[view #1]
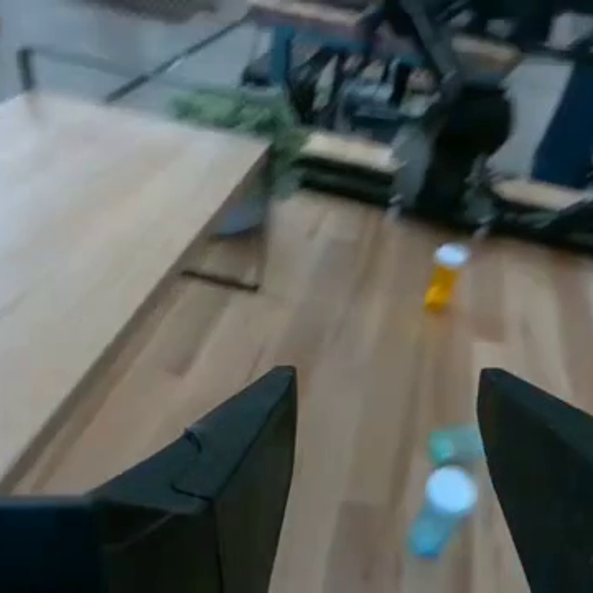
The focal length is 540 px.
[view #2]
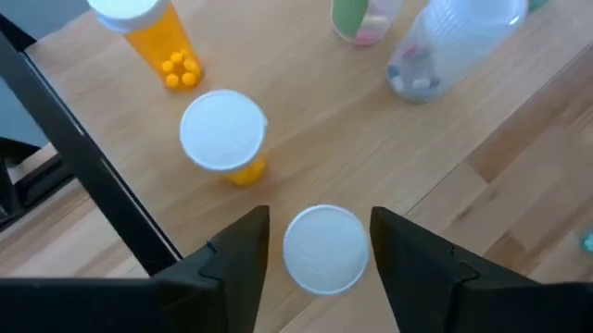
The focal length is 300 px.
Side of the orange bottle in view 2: left.
